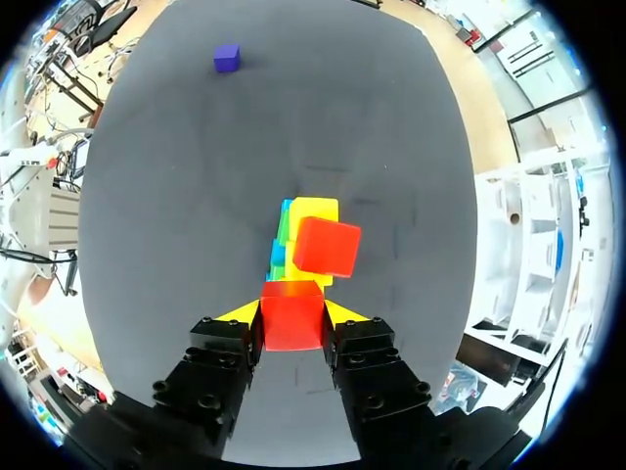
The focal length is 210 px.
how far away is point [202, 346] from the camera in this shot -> 2.6 in
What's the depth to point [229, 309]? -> 8.3 in
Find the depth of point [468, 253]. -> 10.6 in
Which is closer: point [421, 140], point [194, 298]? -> point [194, 298]
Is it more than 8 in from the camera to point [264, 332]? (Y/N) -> N
